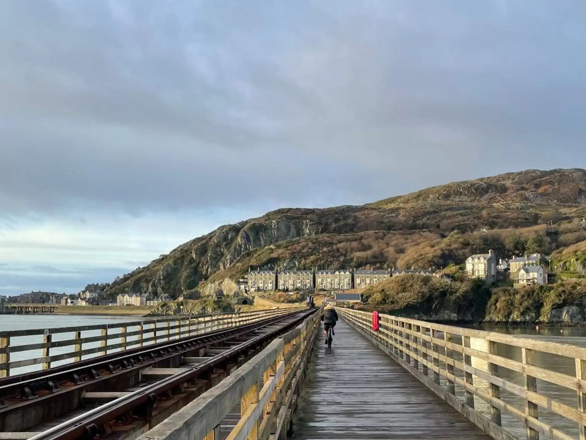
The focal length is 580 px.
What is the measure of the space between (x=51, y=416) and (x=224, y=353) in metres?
4.49

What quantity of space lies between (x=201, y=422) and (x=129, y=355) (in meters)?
10.8

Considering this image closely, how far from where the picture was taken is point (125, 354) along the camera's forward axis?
12565mm

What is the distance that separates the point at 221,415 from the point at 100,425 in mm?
2889

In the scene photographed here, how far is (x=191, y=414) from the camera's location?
6.92 feet

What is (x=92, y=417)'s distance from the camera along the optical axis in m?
4.79

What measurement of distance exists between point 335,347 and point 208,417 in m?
19.4

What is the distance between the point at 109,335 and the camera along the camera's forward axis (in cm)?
1575

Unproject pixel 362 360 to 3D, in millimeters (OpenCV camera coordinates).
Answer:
(1927, 3905, 15819)

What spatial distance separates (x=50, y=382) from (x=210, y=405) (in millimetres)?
6682

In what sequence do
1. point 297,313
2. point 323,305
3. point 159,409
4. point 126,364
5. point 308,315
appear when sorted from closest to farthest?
1. point 159,409
2. point 126,364
3. point 308,315
4. point 297,313
5. point 323,305

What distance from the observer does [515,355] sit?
137 feet

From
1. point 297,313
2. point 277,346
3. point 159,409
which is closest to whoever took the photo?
point 277,346

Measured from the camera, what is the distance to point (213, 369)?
9737 millimetres

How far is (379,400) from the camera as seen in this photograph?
30.9 ft

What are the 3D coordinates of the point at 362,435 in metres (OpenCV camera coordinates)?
(0.85, 2.64, 6.93)

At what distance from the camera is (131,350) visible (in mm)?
14260

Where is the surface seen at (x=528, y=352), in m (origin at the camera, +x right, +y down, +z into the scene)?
(2.30, 1.30, 5.50)

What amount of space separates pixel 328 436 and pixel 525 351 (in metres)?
2.71

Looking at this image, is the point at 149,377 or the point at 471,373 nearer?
the point at 471,373

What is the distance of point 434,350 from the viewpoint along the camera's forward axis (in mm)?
10822

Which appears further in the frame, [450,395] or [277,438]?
[450,395]
